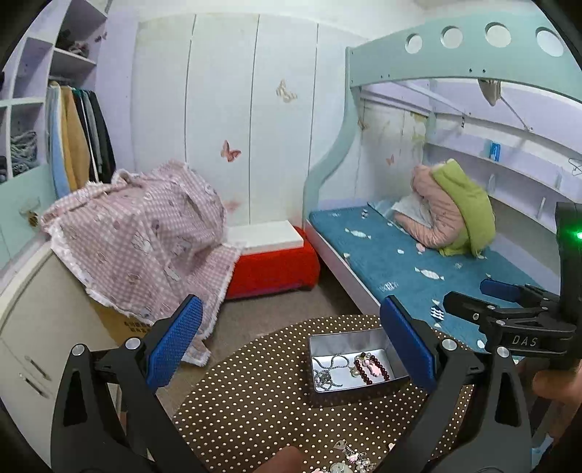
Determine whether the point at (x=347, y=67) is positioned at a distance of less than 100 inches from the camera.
Yes.

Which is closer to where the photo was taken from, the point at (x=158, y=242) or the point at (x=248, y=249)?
The point at (x=158, y=242), it seems.

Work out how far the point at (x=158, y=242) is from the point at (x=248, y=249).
Straight line: 25.6 inches.

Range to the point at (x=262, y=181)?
Its depth is about 55.6 inches.

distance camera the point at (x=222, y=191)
Around 53.5 inches.

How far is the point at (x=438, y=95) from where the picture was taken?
40.3 inches or so.

